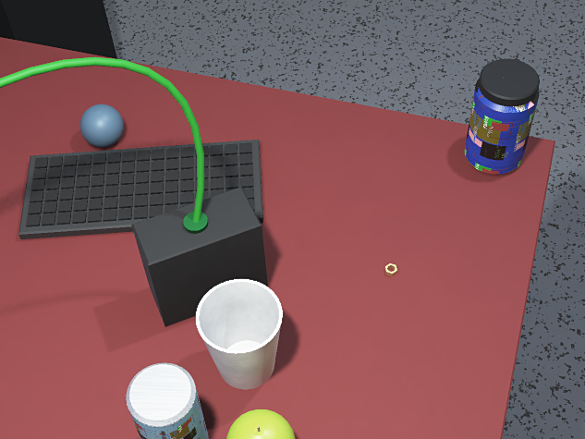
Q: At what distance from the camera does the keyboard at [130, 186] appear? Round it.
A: The camera is 114cm from the keyboard at [130, 186].
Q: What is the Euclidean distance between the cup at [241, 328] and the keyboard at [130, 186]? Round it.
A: Best guess: 26cm.
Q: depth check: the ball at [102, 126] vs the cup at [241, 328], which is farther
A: Farther: the ball
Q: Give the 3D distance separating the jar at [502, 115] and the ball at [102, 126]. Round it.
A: Roughly 50cm.
